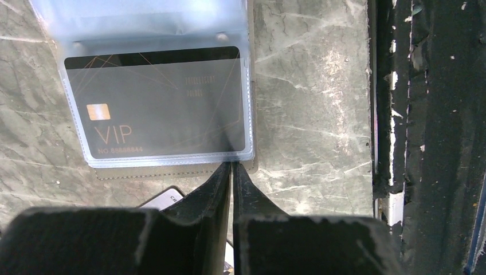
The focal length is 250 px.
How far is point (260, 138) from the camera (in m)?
0.151
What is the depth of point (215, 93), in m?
0.124
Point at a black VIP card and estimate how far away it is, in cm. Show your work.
Location: (159, 98)
Opposite edges: (77, 109), (242, 98)
Size in the image = √((242 - 77)² + (109 - 98)²) = 165 px
Real size ≈ 8.5 cm
Distance = focal length × real size / size in the image = 250 × 8.5 / 165 = 12.9 cm
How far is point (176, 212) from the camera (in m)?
0.073
